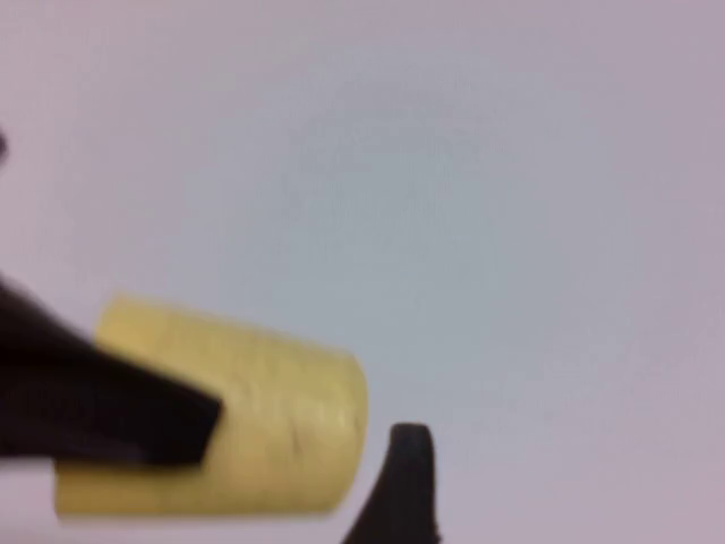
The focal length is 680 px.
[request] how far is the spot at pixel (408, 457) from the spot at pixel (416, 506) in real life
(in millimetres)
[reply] ~12 mm
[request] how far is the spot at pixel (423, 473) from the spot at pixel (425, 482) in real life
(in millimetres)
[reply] ~2 mm
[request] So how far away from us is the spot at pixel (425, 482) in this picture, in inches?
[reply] About 3.7 in from the camera.
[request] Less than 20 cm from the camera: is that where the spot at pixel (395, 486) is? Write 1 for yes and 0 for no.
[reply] 1
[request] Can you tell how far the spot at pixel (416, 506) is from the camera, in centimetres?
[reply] The depth is 8.7 cm.
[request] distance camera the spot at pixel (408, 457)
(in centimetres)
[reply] It's roughly 9.9 cm from the lens.
